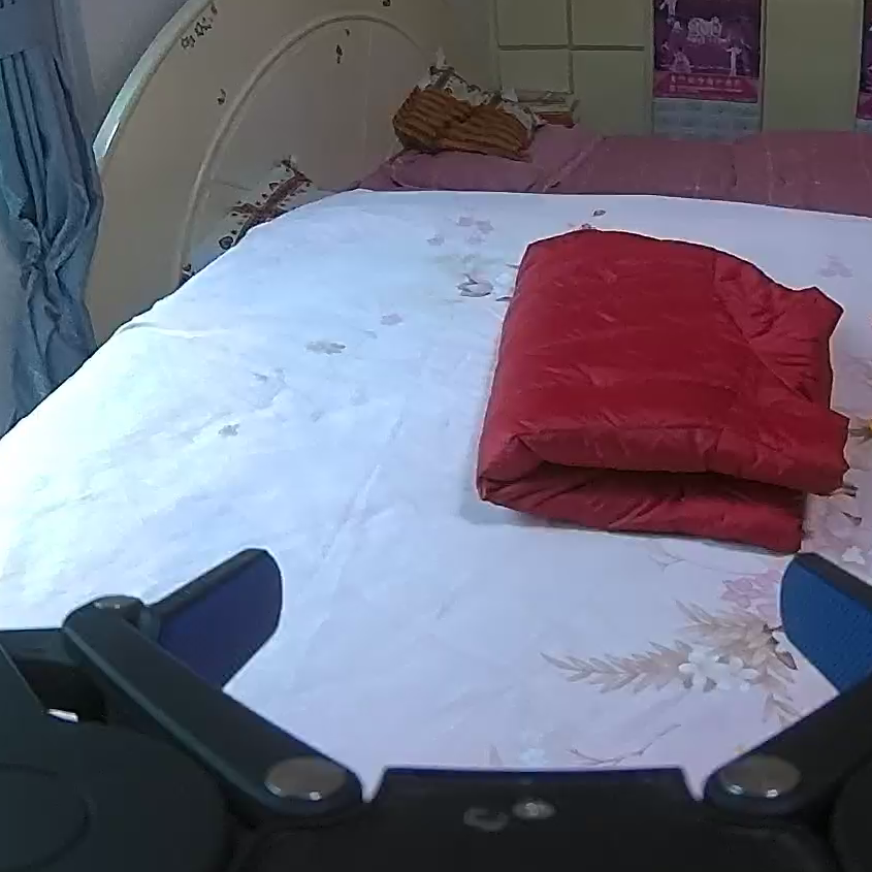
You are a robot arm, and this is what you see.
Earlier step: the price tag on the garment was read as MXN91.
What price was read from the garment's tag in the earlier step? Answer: MXN91
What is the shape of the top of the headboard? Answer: The top of the headboard is curved in an arch.
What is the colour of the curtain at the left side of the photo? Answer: Greyish blue
What's the camera's distance to the cream headboard at [263, 90]? A rough figure will do. Answer: About 135 centimetres.
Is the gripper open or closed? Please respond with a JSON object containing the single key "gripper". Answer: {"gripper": "open"}
So which is further, the pink sheet at [812, 167] or the red quilted jacket at [657, 379]? Answer: The pink sheet, by depth.
check: width of the red quilted jacket at [657, 379] < 50 centimetres? Reply YES or NO. Answer: YES
